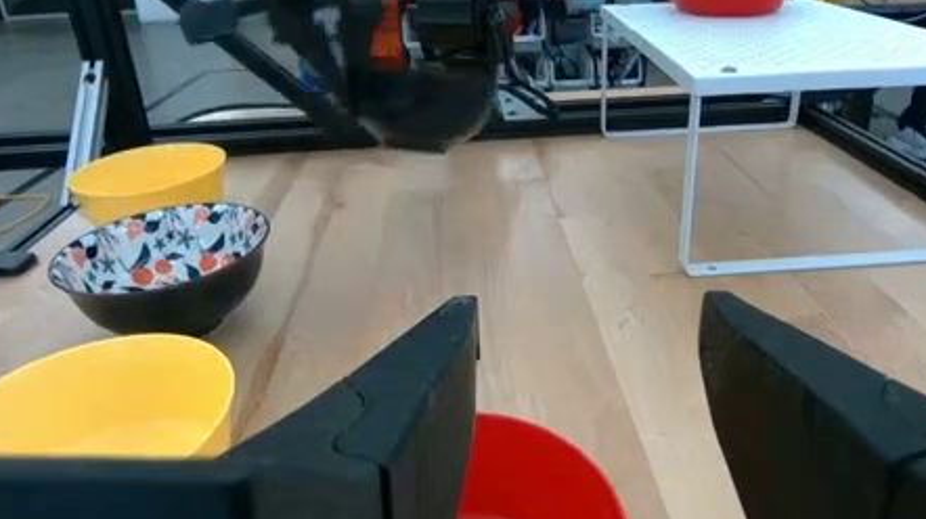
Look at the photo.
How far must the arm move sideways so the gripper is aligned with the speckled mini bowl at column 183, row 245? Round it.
Left by 23cm.
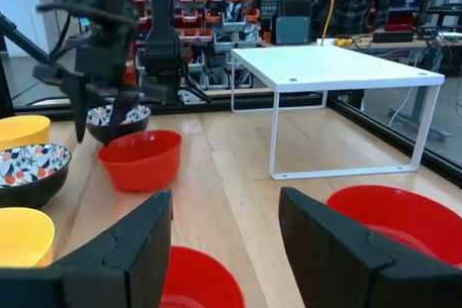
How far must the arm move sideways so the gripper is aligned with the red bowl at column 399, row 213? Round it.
Right by 20cm.
